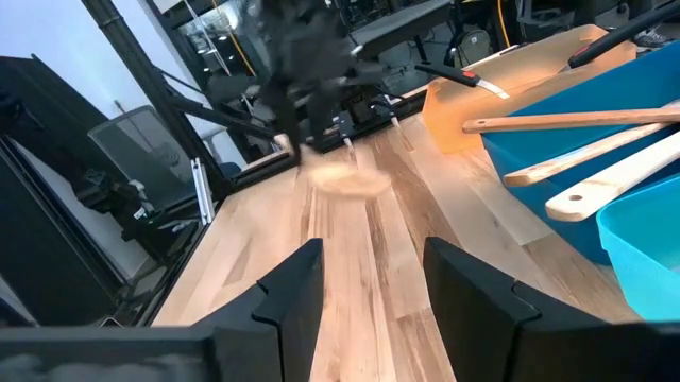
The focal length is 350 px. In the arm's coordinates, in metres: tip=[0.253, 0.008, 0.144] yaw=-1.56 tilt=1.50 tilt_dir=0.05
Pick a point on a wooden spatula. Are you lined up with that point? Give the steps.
Wooden spatula: pixel (584, 197)
Going straight down, the gripper lands: below the picture
Error right in the picture ≈ 0.109 m
Error up in the picture ≈ 0.100 m
Picture right, in the arm's axes = (cos(yaw), sin(yaw)) = (cos(-1.56), sin(-1.56)) = (0.011, -1.000)
Picture up, in the arm's axes = (-sin(yaw), cos(yaw)) = (1.000, 0.011)
Move = error right · picture right + error up · picture up = 0.109 · (0.011, -1.000) + 0.100 · (1.000, 0.011) = (0.101, -0.108) m
Target = tip + move = (0.253, 0.008) + (0.101, -0.108) = (0.354, -0.100) m
Distance to move = √(0.101² + (-0.108)²) = 0.148 m
Lined up (within 0.02 m)? 0.148 ≥ 0.02, so no
